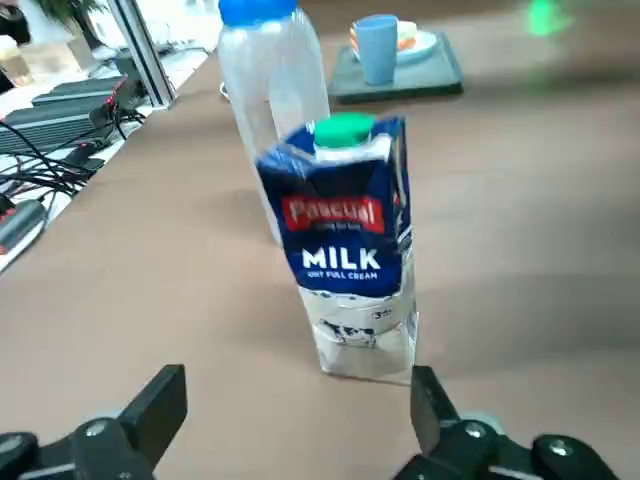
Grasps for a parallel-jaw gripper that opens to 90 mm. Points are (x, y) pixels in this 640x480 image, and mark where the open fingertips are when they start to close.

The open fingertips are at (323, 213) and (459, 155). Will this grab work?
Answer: No

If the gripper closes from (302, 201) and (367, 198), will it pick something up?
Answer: No

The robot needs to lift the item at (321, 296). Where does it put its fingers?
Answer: [[257, 204], [418, 195]]

